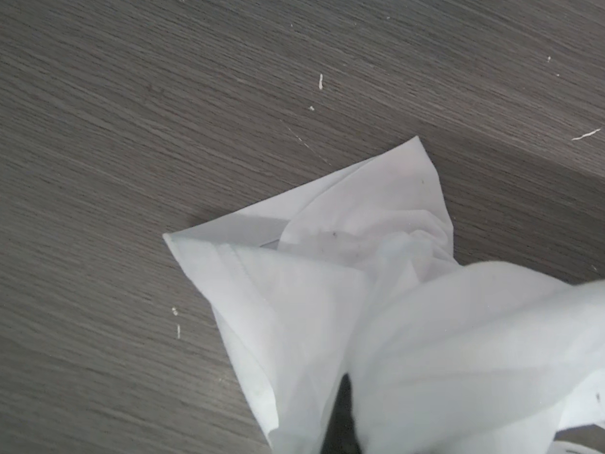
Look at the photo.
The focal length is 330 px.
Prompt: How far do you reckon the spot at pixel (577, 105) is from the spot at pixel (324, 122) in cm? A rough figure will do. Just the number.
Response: 18

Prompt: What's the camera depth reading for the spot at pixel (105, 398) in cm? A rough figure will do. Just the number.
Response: 21

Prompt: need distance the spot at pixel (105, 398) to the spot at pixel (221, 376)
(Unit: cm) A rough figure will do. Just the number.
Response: 6

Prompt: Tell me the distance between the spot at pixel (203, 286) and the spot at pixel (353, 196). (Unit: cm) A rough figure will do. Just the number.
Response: 10

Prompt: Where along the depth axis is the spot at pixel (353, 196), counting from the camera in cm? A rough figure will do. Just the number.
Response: 20

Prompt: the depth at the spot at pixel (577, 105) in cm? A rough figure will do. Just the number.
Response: 19

